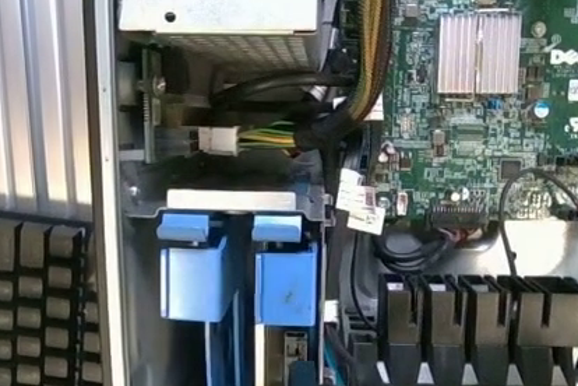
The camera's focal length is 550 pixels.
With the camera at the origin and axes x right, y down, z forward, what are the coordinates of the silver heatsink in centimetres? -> (10.1, -8.7, 29.9)
